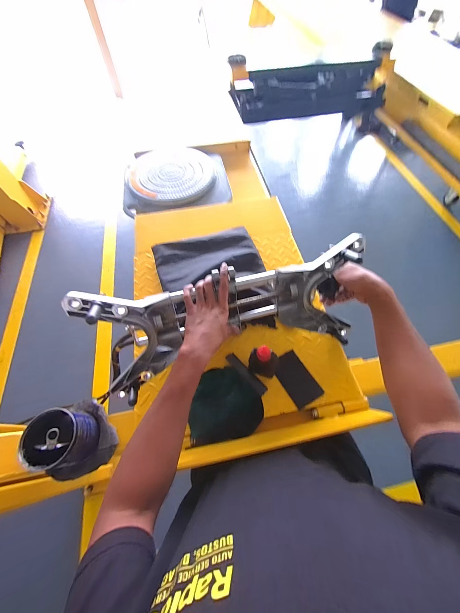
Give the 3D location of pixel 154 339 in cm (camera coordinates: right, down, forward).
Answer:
(-15.3, 6.7, 48.7)

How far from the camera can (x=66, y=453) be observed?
43.6 centimetres

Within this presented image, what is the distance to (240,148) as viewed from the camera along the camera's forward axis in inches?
41.06

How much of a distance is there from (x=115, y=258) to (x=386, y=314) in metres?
2.123

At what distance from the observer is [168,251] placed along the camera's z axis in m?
0.690

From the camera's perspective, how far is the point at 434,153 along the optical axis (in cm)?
124.7

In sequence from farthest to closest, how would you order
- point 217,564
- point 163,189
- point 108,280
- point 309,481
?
point 108,280, point 163,189, point 309,481, point 217,564

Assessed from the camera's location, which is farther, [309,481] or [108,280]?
[108,280]

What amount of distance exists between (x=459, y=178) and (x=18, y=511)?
2709 millimetres

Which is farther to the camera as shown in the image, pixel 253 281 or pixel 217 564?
pixel 253 281

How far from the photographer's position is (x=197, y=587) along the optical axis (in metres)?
0.204

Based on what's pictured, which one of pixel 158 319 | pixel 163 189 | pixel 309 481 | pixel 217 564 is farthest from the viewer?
pixel 163 189

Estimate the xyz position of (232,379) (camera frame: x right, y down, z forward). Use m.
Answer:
(0.006, 0.162, 0.528)

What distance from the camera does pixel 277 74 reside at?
1333 mm

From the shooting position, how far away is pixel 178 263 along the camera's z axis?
2.201 feet

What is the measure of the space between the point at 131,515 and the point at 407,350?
1.599 feet

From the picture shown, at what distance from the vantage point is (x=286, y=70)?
1.349 metres

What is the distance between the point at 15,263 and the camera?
2081 mm

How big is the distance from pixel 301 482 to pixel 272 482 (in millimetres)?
39

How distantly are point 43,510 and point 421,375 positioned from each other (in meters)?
1.823

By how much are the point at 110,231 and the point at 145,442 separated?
2.219 meters

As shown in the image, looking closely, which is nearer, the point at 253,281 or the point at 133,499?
the point at 133,499

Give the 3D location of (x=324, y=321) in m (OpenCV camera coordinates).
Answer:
(0.219, 0.035, 0.554)
